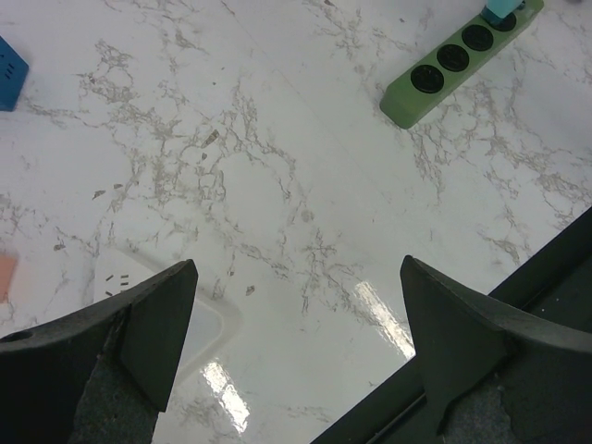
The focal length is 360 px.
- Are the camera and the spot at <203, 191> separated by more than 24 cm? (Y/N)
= Y
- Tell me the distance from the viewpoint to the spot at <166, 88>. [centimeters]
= 40.5
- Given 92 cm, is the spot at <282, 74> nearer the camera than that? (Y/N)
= Y
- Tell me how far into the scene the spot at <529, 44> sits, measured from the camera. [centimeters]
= 45.3
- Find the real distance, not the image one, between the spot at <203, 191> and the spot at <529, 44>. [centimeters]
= 44.2
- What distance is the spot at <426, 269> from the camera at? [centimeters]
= 12.6
